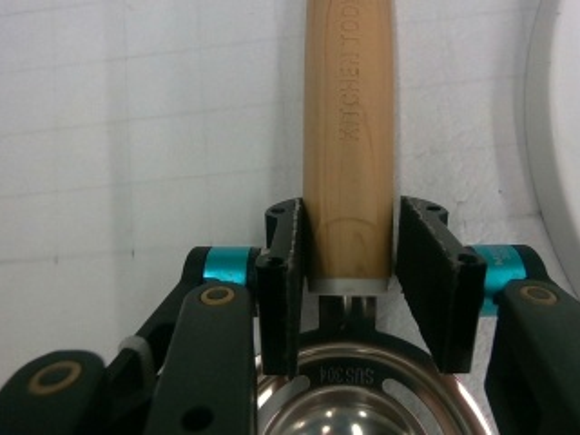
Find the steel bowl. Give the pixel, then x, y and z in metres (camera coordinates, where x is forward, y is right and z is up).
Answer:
(354, 399), at (0.089, 0.015, -0.042)

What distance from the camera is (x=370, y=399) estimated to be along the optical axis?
0.291ft

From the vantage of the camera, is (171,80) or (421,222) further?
(171,80)

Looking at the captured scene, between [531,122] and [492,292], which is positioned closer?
[492,292]

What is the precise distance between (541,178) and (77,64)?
0.477 feet

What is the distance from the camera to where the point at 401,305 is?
0.10 metres

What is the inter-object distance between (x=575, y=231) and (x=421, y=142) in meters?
0.05

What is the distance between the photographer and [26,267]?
0.13 m

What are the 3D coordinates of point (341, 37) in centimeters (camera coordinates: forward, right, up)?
(9.4, 1.2, 4.3)

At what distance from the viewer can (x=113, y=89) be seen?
128mm

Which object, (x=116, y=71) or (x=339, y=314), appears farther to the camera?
(x=116, y=71)

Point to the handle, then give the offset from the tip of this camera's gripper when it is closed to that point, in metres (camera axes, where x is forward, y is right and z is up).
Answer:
(350, 109), offset (-0.019, -0.001, 0.034)

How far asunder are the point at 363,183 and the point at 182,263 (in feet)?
0.20

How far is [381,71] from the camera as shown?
93 millimetres

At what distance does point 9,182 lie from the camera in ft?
0.42

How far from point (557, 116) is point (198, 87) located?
103 millimetres

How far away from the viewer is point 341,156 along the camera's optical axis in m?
0.09

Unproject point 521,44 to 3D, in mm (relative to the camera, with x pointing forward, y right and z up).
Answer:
(110, 67, 50)

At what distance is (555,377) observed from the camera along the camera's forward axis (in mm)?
48
